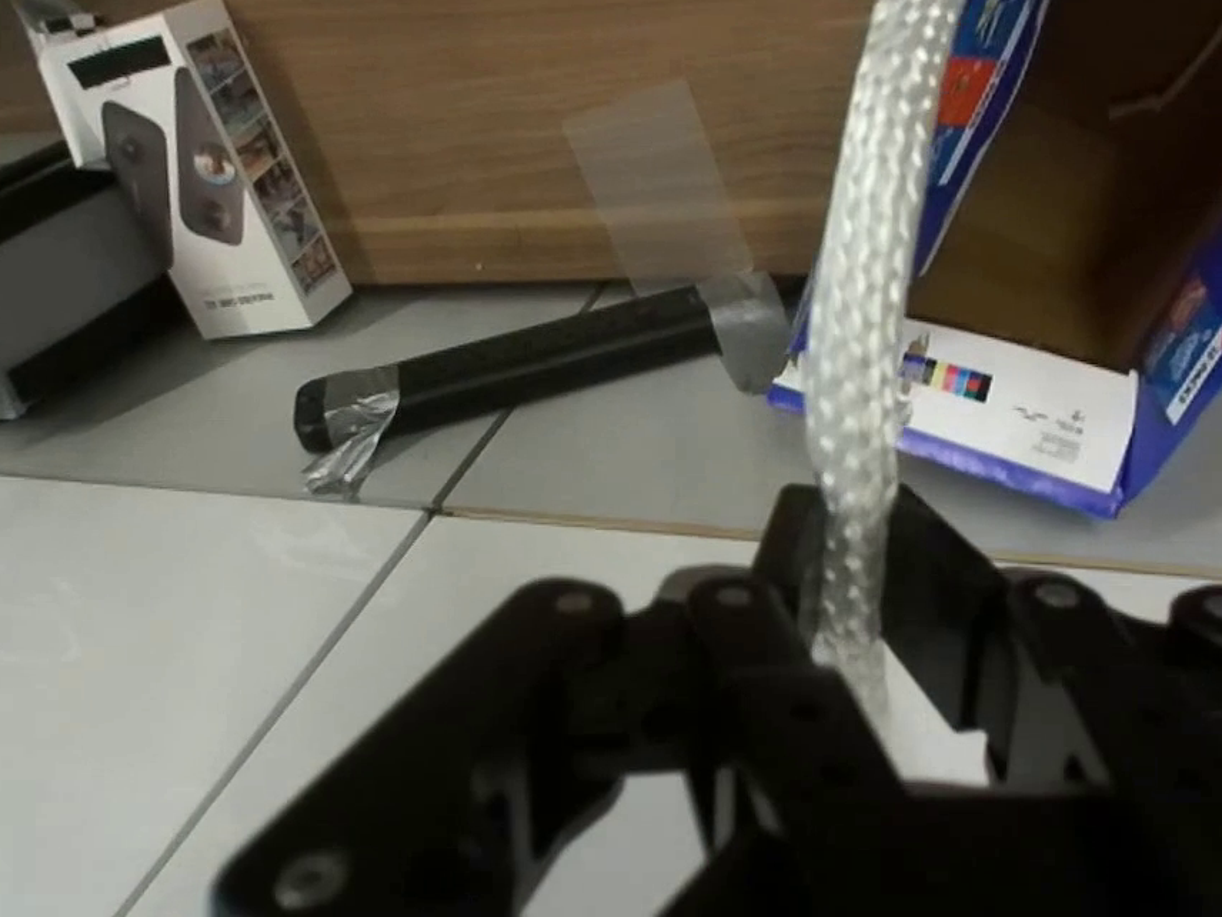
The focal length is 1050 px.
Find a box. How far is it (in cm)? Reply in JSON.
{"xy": [167, 119], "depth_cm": 72.5}
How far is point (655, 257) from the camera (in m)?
0.73
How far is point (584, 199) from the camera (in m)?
0.72
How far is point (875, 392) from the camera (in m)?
0.16
